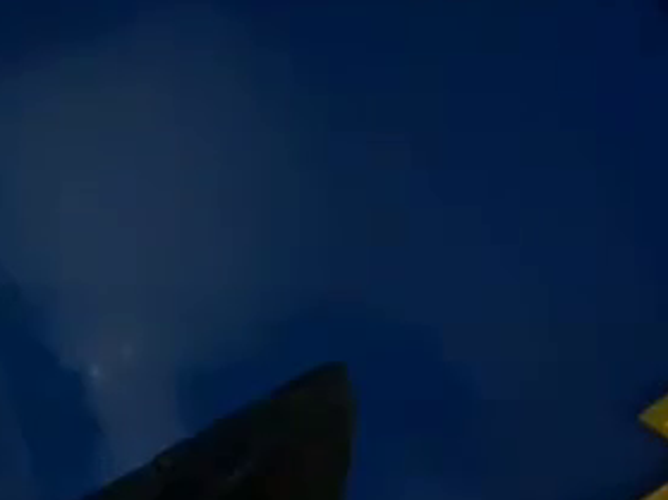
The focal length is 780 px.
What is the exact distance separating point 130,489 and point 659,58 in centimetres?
28.7

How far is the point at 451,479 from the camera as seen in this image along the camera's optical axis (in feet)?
0.928

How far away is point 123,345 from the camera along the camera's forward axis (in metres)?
0.290

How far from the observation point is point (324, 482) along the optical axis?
0.096m

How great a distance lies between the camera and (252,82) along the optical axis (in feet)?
0.989

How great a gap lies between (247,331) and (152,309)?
0.034 m

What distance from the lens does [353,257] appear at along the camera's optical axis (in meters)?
0.294

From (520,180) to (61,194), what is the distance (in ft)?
0.545

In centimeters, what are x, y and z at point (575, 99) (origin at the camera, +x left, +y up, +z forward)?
(-9.7, 6.1, 29.8)

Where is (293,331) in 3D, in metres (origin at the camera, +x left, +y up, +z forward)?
(0.013, -0.030, 0.290)

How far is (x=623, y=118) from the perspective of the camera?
0.295 meters

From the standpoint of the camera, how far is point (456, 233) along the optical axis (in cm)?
29.6

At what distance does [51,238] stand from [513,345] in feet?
0.555

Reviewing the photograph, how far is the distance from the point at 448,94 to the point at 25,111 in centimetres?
15.1

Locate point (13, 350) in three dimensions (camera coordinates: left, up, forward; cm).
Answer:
(10.6, -3.4, 28.7)

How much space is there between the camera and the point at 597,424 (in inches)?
11.11

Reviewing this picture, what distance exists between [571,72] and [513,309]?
0.098 meters

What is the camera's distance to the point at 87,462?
0.282 metres
